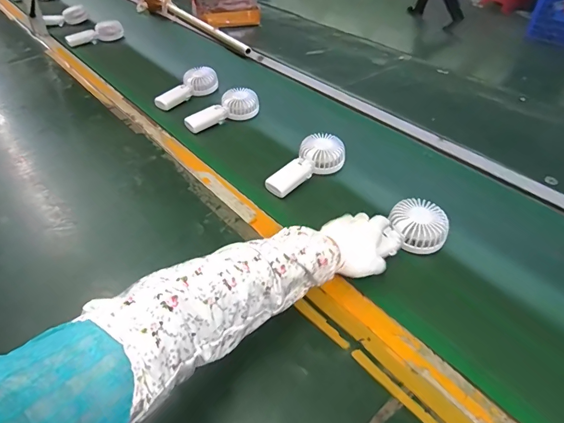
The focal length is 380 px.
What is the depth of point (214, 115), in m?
0.867
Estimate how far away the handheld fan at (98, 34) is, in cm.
128.9
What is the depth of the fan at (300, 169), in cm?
72.8
